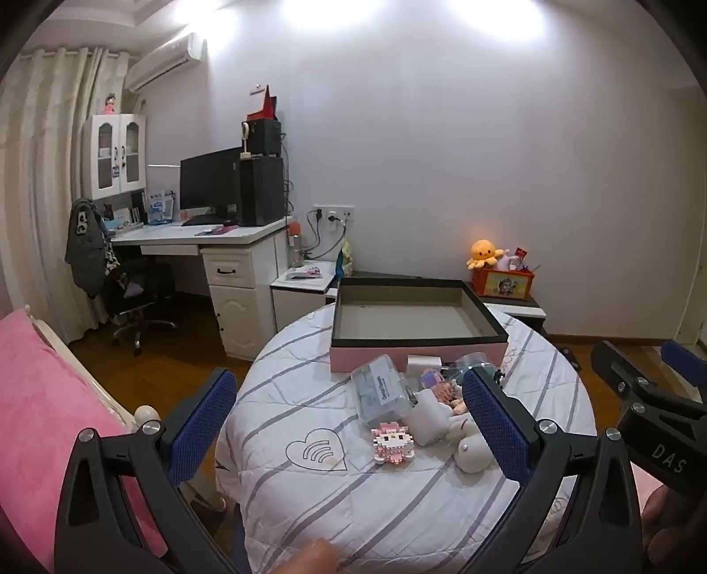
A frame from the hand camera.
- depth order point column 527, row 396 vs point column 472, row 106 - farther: Point column 472, row 106
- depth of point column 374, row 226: 154.1cm
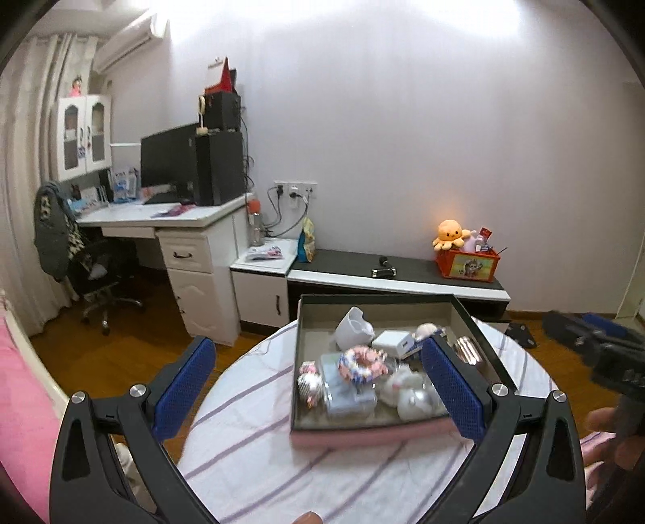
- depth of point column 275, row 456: 21.0cm
